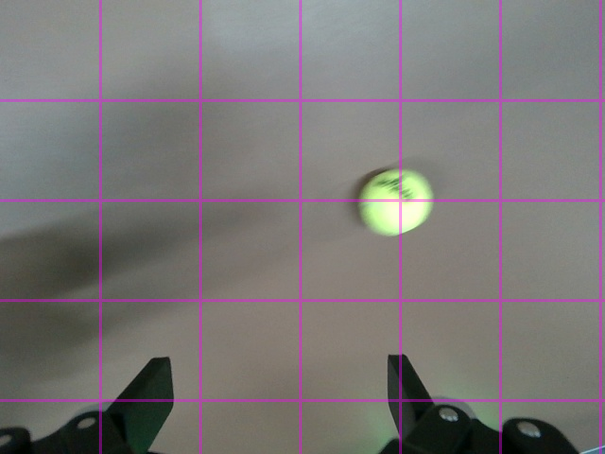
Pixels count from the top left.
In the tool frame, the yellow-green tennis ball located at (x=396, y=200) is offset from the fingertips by 105 millimeters to the right, 63 millimeters up and 210 millimeters forward.
